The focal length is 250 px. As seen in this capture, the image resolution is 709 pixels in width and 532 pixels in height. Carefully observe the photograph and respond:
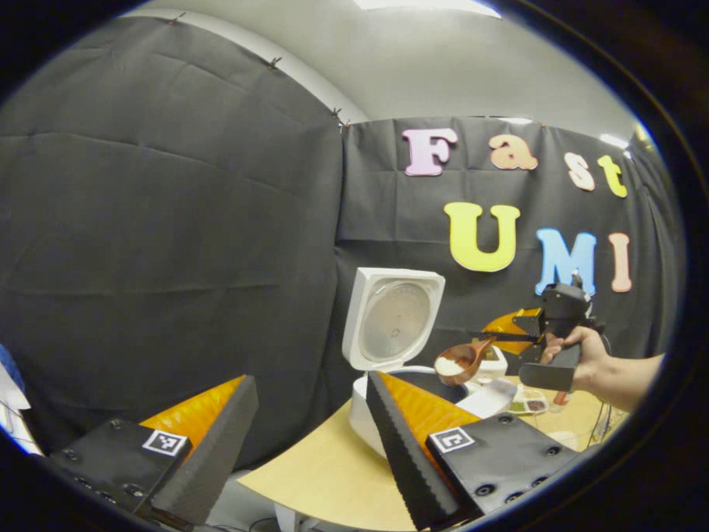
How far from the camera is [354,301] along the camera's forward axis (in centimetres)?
49.7

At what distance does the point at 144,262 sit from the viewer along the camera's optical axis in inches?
17.48

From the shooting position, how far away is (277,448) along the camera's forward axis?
845 mm

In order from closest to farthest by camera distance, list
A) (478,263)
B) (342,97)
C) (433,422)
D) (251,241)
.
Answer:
(433,422)
(251,241)
(478,263)
(342,97)

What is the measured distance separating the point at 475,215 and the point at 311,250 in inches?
29.95

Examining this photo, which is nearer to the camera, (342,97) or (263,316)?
(263,316)

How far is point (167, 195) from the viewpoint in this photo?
1.585ft

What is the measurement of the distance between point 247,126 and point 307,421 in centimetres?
151.4

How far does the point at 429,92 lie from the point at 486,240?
8.029ft

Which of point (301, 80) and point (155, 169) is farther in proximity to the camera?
point (301, 80)

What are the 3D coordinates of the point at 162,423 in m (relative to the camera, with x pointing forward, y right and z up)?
(0.062, -0.078, -0.079)

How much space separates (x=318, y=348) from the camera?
1113mm

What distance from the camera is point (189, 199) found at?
547 mm

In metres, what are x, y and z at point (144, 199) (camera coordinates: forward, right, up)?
(0.425, -0.497, 0.189)

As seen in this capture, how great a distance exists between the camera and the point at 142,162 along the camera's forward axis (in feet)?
1.296

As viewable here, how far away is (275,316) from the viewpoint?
879mm

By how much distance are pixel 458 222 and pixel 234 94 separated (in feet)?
3.540
